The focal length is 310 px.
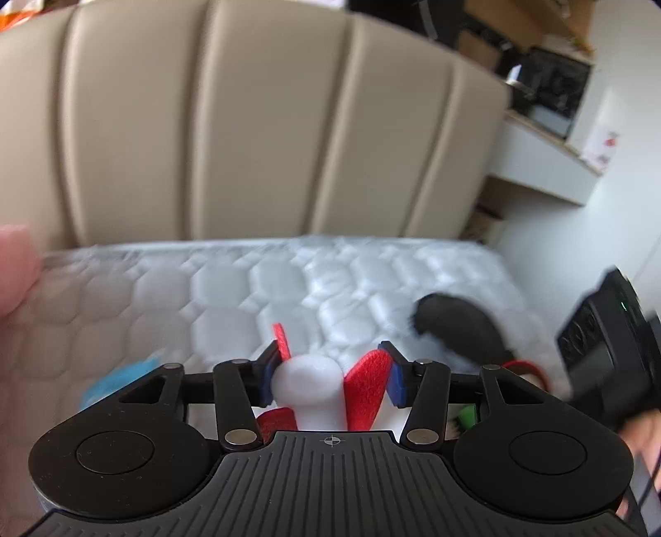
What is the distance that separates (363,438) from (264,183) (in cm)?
39.5

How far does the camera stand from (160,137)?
311 millimetres

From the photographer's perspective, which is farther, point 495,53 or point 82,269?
point 495,53

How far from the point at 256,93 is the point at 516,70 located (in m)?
1.13

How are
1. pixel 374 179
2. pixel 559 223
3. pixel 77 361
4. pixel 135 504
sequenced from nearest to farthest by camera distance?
pixel 135 504 → pixel 77 361 → pixel 374 179 → pixel 559 223

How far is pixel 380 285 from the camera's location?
422mm

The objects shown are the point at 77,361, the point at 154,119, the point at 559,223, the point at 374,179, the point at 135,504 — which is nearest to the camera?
the point at 135,504

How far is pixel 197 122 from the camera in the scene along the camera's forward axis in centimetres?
31.9

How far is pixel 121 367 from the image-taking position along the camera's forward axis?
0.24 m

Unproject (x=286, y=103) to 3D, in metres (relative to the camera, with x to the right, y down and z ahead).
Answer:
(-0.059, -0.215, 0.345)

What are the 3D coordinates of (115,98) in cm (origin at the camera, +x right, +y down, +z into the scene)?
(-25.9, -20.9, 25.4)

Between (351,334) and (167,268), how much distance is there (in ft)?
0.79

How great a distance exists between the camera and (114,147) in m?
0.29

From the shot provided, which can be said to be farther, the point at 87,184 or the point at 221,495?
the point at 87,184

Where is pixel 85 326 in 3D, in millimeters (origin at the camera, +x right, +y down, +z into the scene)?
(-270, 57, 253)

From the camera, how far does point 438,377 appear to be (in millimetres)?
87

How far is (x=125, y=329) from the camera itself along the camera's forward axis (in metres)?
0.27

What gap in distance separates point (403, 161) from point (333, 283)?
0.752 ft

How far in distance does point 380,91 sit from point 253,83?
175 millimetres

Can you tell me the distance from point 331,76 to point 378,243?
10.70 inches

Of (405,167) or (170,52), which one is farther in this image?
(405,167)

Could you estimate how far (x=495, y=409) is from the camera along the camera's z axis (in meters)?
0.07

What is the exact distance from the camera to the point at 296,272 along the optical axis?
40.1 centimetres
